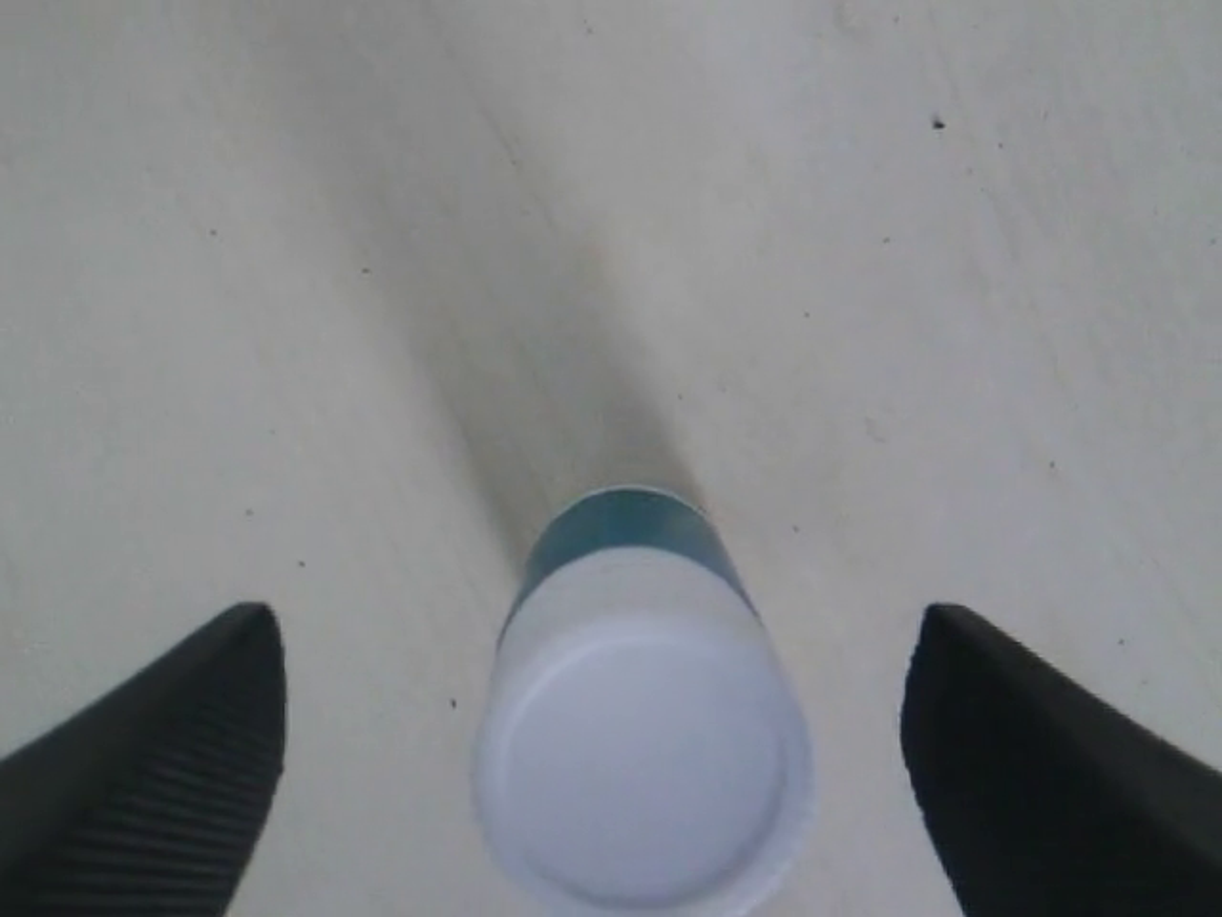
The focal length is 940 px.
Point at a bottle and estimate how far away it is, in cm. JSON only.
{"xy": [648, 751], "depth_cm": 9.7}
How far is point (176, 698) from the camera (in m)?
0.09
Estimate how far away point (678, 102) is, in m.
0.16
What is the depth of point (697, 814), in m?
0.10
